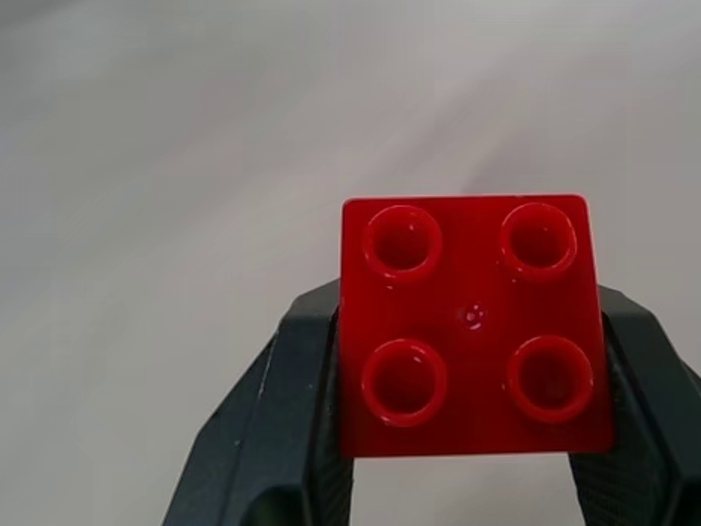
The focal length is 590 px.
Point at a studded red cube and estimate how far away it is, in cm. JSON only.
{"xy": [472, 337], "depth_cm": 7.2}
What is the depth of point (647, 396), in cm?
6.5
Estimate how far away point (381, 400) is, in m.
0.068
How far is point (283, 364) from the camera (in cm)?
6.9
